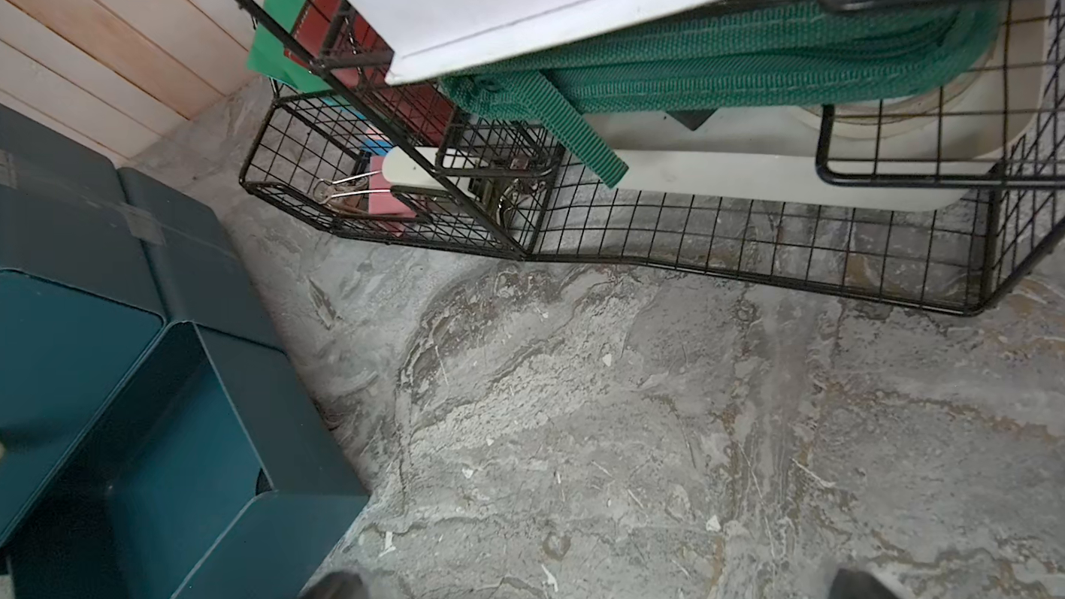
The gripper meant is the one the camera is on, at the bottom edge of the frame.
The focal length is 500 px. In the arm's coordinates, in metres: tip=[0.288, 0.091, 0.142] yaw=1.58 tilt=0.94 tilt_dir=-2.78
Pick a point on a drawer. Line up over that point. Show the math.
Drawer: pixel (26, 364)
Going straight down, the gripper lands at: (742, 565)
Offset right in the picture ~ -0.332 m
Offset up in the picture ~ 0.082 m
Picture right, in the arm's axes = (cos(yaw), sin(yaw)) = (cos(1.58), sin(1.58)) = (-0.009, 1.000)
Picture up, in the arm's axes = (-sin(yaw), cos(yaw)) = (-1.000, -0.009)
Move = offset right * picture right + offset up * picture up = -0.332 * (-0.009, 1.000) + 0.082 * (-1.000, -0.009) = (-0.079, -0.333) m
Goal = tip + move = (0.288, 0.091) + (-0.079, -0.333) = (0.209, -0.242) m
Distance to move = sqrt((-0.079)**2 + (-0.333)**2) = 0.342 m
Already lined up (within 0.02 m)? 0.342 >= 0.02, so no
